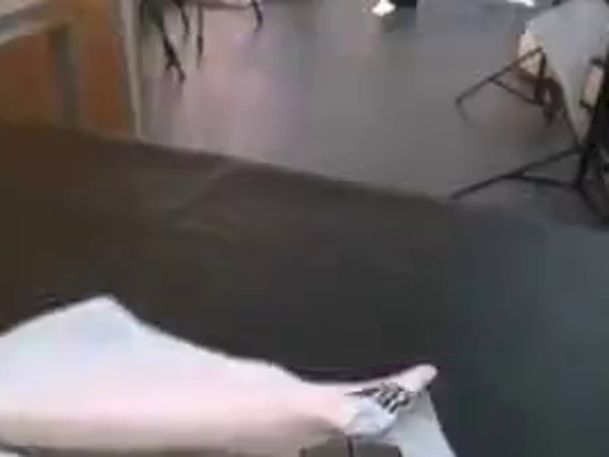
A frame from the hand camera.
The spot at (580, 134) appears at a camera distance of 116.4 in.
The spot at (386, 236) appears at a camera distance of 18.1 in.
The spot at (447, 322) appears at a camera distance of 15.1 in.
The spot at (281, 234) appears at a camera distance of 17.9 in.
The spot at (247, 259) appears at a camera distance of 16.9 in.
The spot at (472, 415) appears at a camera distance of 12.7 in.
